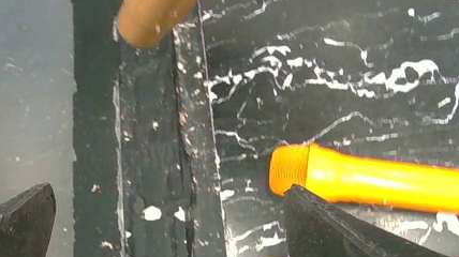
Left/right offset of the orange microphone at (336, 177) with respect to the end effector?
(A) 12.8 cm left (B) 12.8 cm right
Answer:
(B) 12.8 cm right
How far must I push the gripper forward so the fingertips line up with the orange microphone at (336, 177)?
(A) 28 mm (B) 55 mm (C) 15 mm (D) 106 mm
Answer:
(D) 106 mm
